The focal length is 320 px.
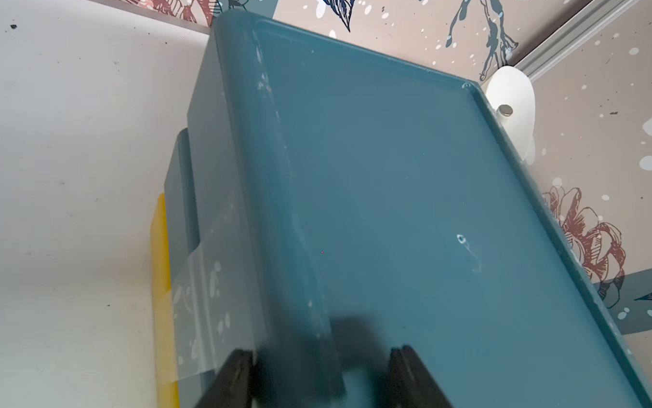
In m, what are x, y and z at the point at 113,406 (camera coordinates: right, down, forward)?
(-0.148, 0.131, 0.235)

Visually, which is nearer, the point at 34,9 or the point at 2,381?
the point at 2,381

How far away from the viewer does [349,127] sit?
0.139m

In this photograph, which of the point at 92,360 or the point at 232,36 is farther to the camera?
the point at 92,360

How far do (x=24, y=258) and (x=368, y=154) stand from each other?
0.878 feet

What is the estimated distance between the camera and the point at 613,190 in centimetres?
61.6

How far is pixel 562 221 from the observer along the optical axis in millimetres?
687

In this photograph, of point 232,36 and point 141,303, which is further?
point 141,303

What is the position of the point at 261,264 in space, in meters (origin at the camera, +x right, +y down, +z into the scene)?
(-0.017, 0.015, 0.089)

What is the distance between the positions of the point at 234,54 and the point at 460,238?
0.395ft

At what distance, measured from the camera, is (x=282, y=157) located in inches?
4.18

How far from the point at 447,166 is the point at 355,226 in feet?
0.252

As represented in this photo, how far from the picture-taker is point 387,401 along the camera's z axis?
9.3 cm

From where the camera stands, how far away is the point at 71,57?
31.8 centimetres

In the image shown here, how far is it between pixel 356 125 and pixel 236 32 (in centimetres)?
6.1

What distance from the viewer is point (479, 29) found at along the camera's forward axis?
2.068ft

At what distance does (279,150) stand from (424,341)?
0.249 feet

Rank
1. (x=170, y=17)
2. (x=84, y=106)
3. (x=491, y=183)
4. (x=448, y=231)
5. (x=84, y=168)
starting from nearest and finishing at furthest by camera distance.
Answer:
(x=448, y=231), (x=491, y=183), (x=84, y=168), (x=84, y=106), (x=170, y=17)

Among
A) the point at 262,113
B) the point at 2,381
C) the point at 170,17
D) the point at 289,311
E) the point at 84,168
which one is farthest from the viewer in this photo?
the point at 170,17

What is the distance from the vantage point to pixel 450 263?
13.7 centimetres

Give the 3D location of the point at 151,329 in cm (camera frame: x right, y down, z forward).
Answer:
(-13.9, 9.2, 26.4)

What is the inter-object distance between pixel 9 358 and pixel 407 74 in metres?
0.305

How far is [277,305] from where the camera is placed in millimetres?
85
